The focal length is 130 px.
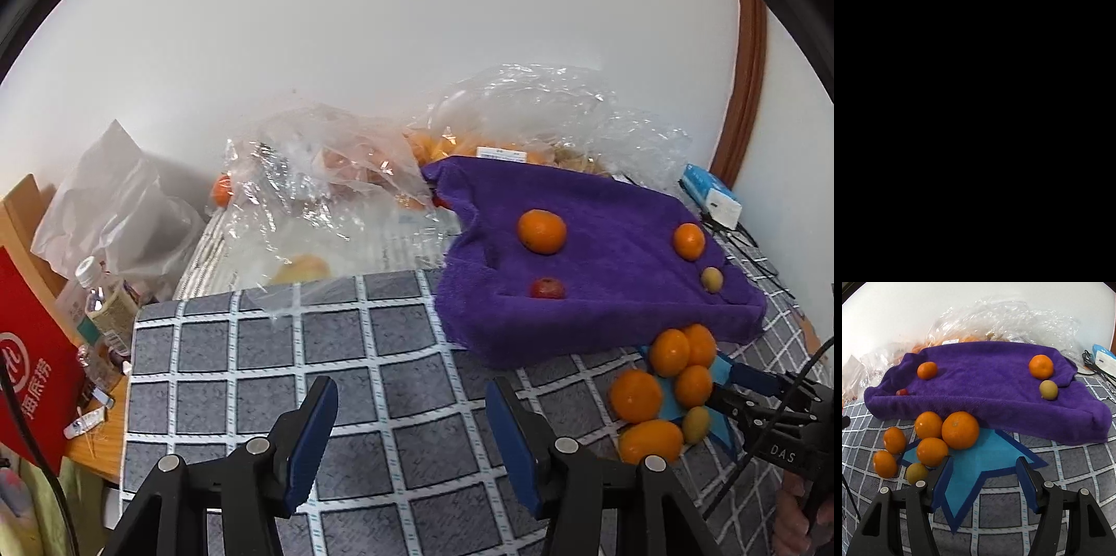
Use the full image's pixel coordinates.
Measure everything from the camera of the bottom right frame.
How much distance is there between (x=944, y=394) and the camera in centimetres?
19.4

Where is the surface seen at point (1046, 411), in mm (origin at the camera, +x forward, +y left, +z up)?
(113, -64, 8)

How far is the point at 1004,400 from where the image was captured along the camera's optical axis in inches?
4.86

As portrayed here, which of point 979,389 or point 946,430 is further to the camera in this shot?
point 979,389

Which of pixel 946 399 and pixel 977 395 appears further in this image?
pixel 977 395

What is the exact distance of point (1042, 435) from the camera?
0.429 ft

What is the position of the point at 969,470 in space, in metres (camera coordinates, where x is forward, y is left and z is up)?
(0.121, 0.010, -0.050)

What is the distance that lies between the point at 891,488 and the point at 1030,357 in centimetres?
32.2

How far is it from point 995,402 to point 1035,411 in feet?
0.132

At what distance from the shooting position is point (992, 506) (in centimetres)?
9.4

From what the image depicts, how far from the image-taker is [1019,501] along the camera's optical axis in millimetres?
94

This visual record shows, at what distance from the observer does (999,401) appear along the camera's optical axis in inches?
4.88

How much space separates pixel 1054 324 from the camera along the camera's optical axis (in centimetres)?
24.6

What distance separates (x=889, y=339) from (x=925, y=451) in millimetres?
555

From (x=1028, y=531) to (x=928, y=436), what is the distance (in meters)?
0.133

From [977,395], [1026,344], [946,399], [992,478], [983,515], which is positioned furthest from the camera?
[1026,344]

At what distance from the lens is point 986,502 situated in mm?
98
